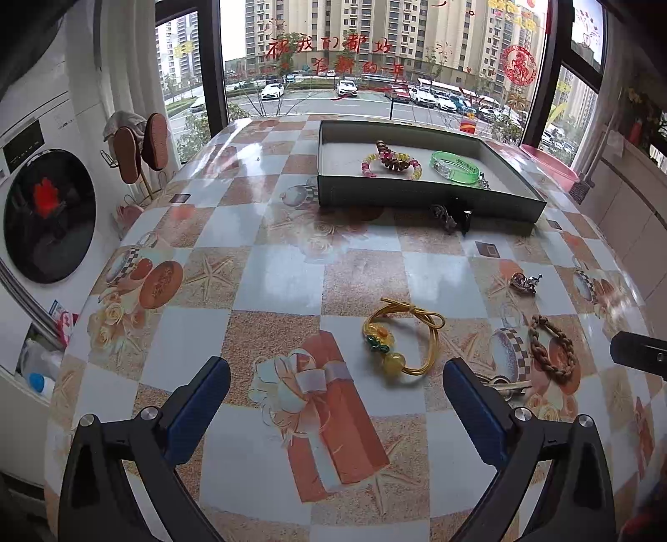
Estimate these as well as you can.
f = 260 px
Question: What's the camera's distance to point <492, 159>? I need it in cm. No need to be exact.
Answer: 34

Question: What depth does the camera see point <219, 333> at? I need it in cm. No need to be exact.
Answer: 16

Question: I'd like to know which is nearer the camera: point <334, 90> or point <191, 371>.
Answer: point <191, 371>

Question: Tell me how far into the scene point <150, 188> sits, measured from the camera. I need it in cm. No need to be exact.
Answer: 96

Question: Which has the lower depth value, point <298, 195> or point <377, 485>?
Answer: point <377, 485>

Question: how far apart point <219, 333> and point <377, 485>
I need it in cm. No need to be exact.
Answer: 14

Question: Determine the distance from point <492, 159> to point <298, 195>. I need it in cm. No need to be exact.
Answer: 33

